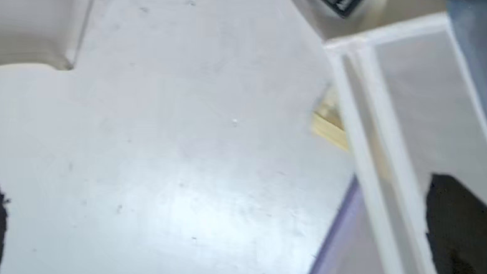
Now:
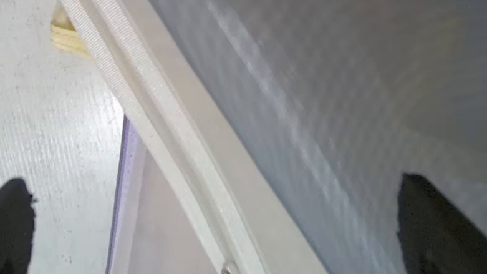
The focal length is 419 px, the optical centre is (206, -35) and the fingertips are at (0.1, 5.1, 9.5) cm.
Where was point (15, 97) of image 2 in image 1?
[255, 154]
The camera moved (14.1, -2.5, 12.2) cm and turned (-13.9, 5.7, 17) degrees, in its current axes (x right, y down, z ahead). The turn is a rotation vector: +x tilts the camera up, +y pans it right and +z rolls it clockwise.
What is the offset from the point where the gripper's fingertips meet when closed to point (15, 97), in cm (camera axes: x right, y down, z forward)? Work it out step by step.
Same point in image 1: (255, 154)
Lens distortion: small
With the camera's turn undone = (255, 154) rotated by (13.9, -5.7, -17) degrees = (246, 27)
Disparity in x = 246 - 15 = 231 px
Pixels from centre = 246 - 206 = 40 px
Depth = (focal length * move right - pixels from centre * move ahead) / disparity = (419 * 14.1 - 40 * 12.2) / 231 = (5907.9 - 488) / 231 = 5419.9 / 231 = 23.5 cm
Right of the camera ~ -10.7 cm
Down from the camera ~ 6.9 cm
Offset = (right, down, depth) - fingertips = (-10.7, 6.9, 23.5) - (0.1, 5.1, 9.5) = (-10.8, 1.8, 14.0) cm
Between the fingers? no
